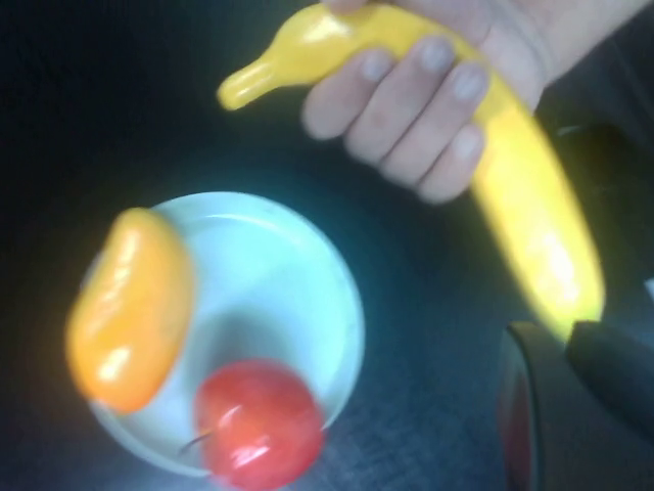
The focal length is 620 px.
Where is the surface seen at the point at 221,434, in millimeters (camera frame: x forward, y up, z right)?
(356, -100, -59)

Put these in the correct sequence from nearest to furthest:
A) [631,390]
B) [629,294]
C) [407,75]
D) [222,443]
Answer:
[631,390], [407,75], [222,443], [629,294]

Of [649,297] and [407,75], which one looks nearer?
[407,75]

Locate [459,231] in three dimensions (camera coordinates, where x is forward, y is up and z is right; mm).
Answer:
(495, 22, 107)

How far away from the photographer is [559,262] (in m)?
0.243

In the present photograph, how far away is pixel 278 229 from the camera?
1.445 feet

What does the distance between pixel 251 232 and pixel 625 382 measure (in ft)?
1.175

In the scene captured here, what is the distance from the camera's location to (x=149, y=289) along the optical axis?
1.169ft

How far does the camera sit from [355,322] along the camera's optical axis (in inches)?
17.58

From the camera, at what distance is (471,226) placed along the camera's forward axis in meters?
0.499

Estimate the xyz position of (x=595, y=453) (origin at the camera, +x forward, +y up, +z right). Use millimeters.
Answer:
(73, -23, 32)

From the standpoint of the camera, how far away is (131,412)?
401 mm

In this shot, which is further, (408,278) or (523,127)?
(408,278)

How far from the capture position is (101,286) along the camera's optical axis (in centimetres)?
35.2

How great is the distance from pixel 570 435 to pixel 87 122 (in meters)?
0.406

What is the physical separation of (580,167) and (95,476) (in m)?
0.446

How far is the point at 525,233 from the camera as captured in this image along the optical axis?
245 mm

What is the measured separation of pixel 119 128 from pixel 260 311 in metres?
0.157

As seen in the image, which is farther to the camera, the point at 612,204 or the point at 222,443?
the point at 612,204

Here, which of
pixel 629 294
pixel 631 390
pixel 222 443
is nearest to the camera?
pixel 631 390

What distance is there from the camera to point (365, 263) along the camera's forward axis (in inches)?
18.34

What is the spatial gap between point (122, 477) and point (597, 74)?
0.502 m
